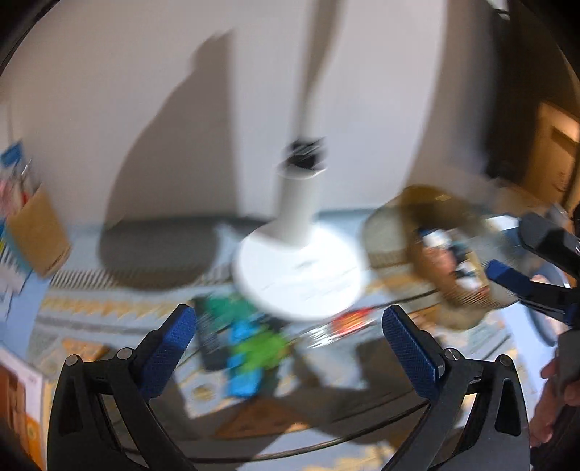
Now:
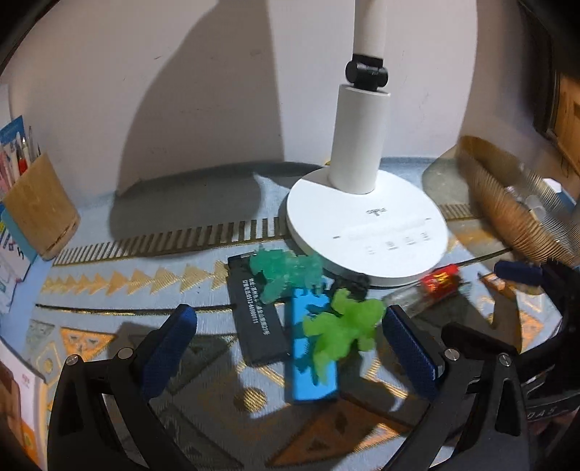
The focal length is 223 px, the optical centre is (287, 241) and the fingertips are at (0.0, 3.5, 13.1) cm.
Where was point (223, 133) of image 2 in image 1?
[194, 189]
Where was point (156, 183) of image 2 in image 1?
[139, 223]
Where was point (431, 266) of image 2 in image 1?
[344, 308]
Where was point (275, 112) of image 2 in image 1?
[236, 174]
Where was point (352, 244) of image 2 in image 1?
[281, 291]
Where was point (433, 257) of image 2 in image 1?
[346, 303]
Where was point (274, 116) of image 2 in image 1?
[236, 177]
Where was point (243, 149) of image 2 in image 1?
[210, 202]
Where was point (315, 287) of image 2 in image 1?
[250, 321]
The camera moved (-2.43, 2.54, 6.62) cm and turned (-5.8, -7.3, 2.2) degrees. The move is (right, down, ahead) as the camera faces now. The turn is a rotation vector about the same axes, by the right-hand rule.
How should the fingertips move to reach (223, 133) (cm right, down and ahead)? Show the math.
In image 1: (194, 189)
Lens distortion: too large to triangulate
Depth by eye ≈ 22.4 cm
Right of the camera ≈ -7.2 cm
Down from the camera ≈ -12.2 cm
Offset = (right, down, depth) - fingertips = (-7.2, -12.2, 22.4) - (0.0, 3.5, 13.1) = (-7.2, -15.7, 9.3) cm
Between the fingers? no
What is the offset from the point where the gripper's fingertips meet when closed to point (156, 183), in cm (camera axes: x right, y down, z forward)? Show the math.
In image 1: (139, 223)
Lens distortion: too large to triangulate
Depth by eye ≈ 24.4 cm
Right of the camera ≈ -16.7 cm
Down from the camera ≈ -7.4 cm
Offset = (right, down, depth) - fingertips = (-16.7, -7.4, 24.4) - (0.0, 3.5, 13.1) = (-16.7, -10.9, 11.3) cm
Between the fingers? no
